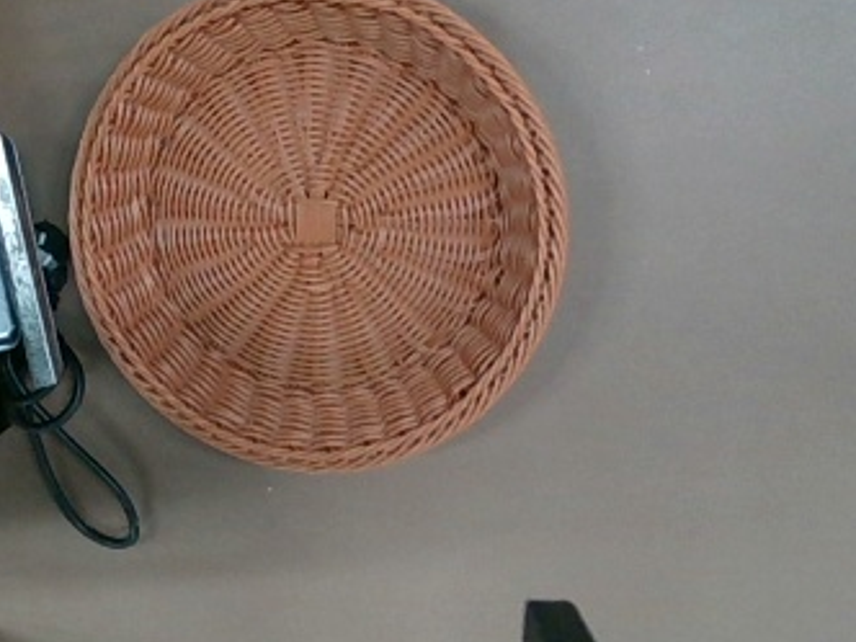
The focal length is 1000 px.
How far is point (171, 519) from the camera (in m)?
0.691
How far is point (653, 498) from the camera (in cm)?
64.0
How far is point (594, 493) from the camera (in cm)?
64.5
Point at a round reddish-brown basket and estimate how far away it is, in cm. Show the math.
Pixel: (318, 215)
Endpoints: (73, 221), (565, 221)
Size in the image = 565 - 73 = 492 px
True size: about 28.6 cm
Depth = focal length * true size / size in the image = 1000 * 28.6 / 492 = 58.1 cm
